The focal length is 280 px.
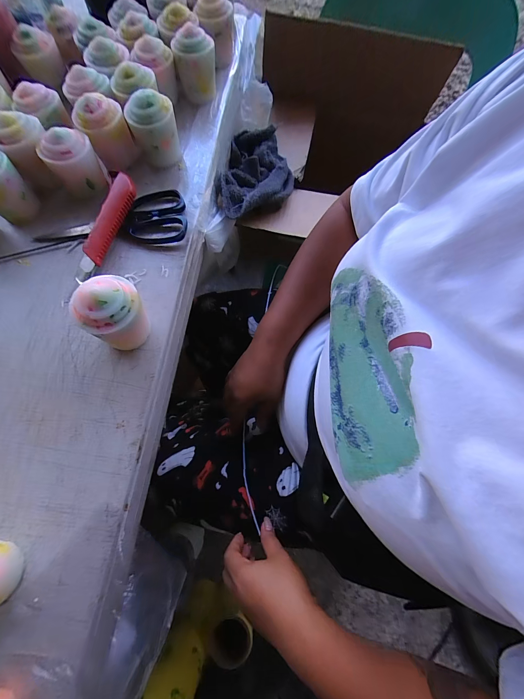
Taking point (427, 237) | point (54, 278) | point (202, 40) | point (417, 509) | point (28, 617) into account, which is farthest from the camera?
point (202, 40)

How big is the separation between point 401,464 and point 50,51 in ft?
2.19

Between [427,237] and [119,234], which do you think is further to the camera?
[119,234]

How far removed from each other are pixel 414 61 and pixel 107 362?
74.5 cm

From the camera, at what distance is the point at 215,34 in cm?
42.4

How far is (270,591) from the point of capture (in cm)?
27.8

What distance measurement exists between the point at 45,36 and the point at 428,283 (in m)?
0.60

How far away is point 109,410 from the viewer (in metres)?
0.28

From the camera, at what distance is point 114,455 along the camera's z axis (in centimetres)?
26.8

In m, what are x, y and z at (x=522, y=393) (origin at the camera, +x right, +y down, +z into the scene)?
(0.133, 0.022, 0.144)

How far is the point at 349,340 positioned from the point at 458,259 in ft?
0.29

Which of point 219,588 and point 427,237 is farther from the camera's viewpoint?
point 219,588

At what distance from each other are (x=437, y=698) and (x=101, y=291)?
419mm

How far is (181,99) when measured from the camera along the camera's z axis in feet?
1.48

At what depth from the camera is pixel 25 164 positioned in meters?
0.34

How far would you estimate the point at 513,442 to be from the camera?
14.0 centimetres

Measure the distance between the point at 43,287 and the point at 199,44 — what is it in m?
0.37

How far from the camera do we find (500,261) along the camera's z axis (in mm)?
164

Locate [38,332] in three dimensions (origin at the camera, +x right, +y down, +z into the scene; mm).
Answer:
(-243, -18, 308)

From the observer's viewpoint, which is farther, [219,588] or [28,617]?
[219,588]

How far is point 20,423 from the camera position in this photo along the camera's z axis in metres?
0.28

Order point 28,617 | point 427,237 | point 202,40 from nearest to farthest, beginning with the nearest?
point 427,237, point 28,617, point 202,40

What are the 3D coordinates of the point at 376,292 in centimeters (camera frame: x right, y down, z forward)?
(8.4, -4.2, 20.8)
